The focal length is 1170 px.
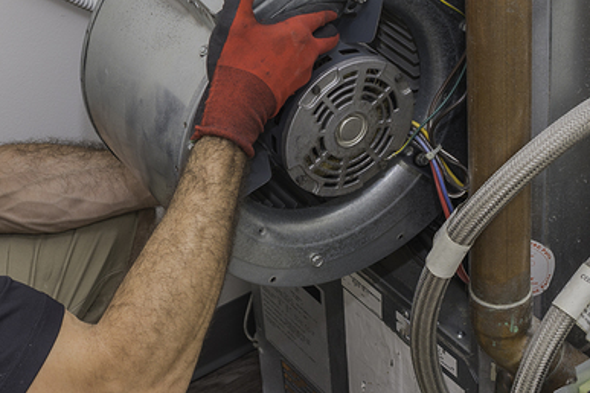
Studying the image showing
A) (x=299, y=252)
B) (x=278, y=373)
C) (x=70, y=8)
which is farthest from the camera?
(x=278, y=373)

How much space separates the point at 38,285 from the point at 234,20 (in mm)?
619

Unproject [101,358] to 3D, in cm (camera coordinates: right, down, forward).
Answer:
(-17, 14, 102)

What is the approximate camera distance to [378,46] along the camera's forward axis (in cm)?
115

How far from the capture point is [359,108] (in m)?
1.09

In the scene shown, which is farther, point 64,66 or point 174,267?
point 64,66

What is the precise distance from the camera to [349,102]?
1.08 metres

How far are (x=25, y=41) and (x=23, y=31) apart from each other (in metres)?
0.02

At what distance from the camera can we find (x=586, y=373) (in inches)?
38.7

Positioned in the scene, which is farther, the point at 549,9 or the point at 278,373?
the point at 278,373

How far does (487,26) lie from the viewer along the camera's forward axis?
986 millimetres

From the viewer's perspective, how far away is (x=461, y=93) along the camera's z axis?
1162mm

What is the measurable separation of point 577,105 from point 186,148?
0.35m

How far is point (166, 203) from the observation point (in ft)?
3.80

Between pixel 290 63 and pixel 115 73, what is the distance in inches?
8.2

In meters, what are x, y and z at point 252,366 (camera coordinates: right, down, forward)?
(-0.07, 0.27, 1.88)

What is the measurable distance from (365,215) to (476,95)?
8.4 inches

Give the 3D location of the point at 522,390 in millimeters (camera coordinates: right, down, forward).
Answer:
(192, 165, 1039)

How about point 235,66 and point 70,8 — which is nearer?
point 235,66

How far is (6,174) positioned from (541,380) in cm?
71

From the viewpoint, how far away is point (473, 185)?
1.09 meters

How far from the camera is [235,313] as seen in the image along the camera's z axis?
185 centimetres

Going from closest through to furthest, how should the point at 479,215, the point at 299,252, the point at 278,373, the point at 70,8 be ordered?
1. the point at 479,215
2. the point at 299,252
3. the point at 70,8
4. the point at 278,373
